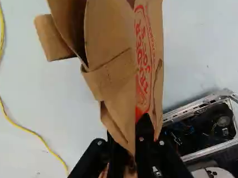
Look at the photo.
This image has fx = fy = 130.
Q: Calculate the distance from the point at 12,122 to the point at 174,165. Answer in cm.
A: 94.9 cm.
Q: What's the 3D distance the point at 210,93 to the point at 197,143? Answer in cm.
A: 25.6 cm.
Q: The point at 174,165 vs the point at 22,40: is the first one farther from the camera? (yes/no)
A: No.
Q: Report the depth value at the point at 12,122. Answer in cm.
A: 79.3 cm.
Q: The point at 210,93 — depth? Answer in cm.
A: 62.5 cm.
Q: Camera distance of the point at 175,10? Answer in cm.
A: 49.3 cm.
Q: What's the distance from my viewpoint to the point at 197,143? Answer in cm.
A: 54.9 cm.
